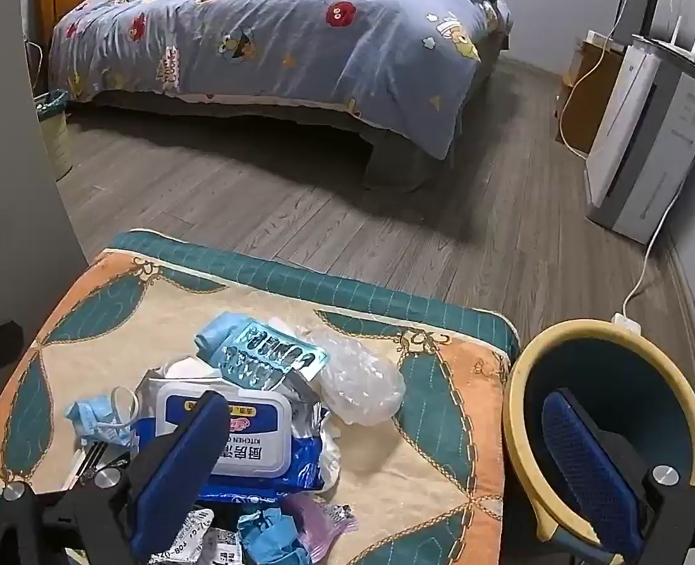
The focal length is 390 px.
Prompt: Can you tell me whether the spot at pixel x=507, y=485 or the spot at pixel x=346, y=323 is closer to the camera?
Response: The spot at pixel x=507, y=485 sits closer.

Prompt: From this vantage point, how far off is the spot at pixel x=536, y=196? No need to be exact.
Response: The camera is 109 centimetres from the spot at pixel x=536, y=196.

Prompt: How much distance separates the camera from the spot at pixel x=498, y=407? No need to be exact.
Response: Around 32 centimetres.

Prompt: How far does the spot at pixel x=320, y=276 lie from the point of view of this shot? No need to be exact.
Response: About 42 centimetres.

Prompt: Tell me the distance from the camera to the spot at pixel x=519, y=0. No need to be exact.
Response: About 228 centimetres from the camera.

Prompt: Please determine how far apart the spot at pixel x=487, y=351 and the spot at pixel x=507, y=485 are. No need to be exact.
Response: Best guess: 14 centimetres.

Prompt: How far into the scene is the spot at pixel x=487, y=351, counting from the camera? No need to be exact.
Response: 36 centimetres from the camera.

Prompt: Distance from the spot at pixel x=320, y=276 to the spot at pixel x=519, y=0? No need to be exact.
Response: It's about 322 centimetres.

